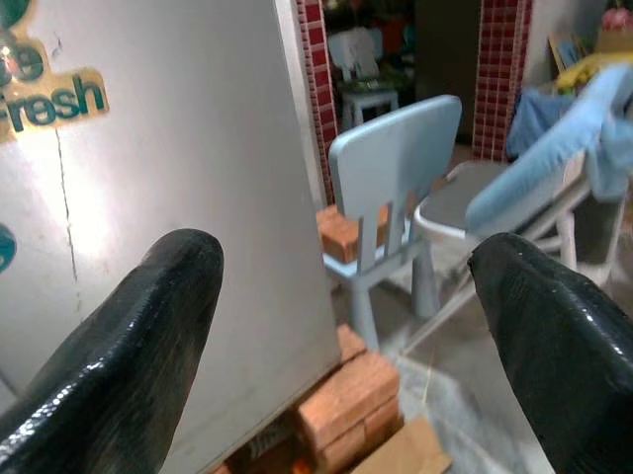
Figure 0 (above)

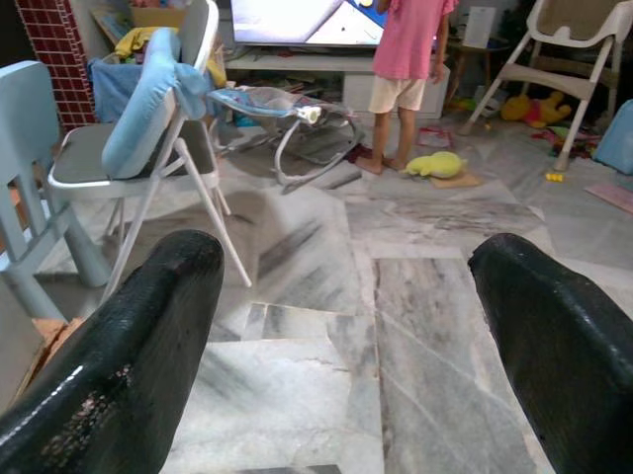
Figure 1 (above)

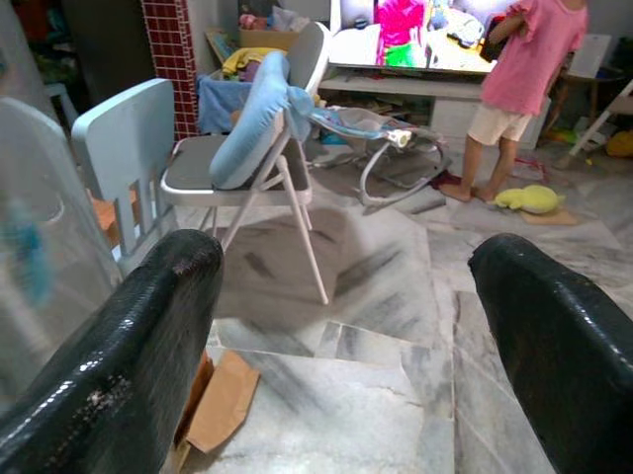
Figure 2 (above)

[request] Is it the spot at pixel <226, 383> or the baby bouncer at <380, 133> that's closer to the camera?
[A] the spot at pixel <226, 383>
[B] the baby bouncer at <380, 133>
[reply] A
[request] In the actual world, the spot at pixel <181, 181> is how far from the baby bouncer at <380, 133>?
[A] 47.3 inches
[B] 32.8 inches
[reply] B
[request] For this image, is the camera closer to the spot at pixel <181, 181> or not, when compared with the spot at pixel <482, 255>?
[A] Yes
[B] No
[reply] B
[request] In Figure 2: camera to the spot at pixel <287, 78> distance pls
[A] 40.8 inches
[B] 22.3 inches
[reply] A
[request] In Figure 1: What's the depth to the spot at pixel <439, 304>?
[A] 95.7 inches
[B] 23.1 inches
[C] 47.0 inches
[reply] C
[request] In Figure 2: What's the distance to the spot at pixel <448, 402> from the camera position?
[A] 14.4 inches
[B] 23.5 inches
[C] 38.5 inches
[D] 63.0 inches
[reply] C
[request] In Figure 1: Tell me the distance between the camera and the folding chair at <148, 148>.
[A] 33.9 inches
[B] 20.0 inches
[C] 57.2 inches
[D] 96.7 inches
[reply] A
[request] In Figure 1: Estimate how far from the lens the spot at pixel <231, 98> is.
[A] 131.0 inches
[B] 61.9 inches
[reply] B
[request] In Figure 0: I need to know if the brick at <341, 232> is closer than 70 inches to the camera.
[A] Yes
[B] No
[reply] A
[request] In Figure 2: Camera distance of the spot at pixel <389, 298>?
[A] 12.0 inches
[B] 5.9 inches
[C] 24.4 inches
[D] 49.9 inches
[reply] D
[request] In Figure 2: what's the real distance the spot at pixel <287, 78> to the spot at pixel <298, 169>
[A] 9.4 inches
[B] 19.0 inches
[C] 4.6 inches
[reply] A
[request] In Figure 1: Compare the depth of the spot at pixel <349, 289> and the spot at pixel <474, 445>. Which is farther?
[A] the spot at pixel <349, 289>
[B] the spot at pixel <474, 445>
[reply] A
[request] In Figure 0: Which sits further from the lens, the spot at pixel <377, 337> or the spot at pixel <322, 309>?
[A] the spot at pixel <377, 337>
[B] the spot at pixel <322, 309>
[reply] A
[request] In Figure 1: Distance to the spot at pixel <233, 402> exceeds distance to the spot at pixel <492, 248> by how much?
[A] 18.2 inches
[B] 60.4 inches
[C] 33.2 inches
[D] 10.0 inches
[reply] C
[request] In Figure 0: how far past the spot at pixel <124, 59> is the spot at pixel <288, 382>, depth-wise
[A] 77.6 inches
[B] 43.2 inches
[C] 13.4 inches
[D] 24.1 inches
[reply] C
